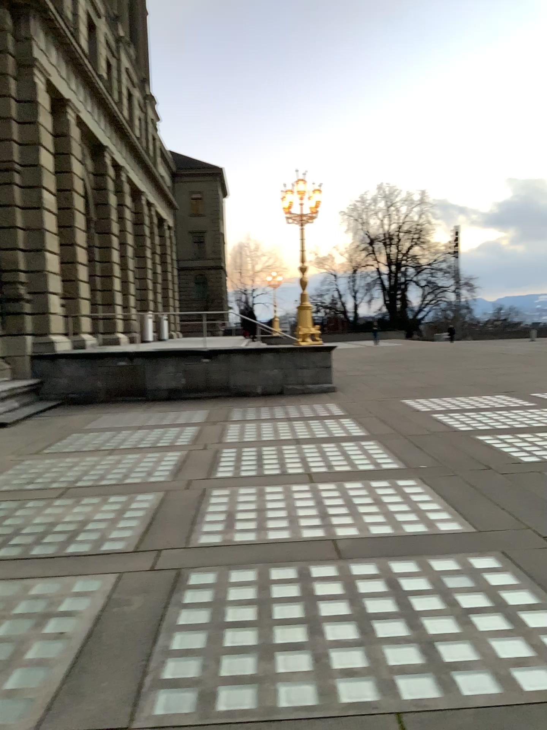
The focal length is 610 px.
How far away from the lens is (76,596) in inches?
149

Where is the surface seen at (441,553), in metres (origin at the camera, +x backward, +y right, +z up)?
(-4.21, 1.17, -1.36)

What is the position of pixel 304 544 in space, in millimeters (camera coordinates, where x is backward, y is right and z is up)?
(-4496, 240, -1384)

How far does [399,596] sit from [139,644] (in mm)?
1502

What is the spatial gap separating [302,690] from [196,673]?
1.74ft

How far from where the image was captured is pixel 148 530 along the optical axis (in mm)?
4930

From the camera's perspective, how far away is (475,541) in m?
4.38

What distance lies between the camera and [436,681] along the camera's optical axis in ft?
9.01

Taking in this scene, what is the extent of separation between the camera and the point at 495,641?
10.1 feet

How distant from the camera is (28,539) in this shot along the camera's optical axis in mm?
4906

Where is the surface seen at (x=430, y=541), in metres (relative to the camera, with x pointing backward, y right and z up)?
(-4.42, 1.14, -1.34)

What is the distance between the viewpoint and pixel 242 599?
3.63 metres

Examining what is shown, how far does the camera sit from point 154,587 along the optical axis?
388 cm

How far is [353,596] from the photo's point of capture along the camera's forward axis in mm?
3613
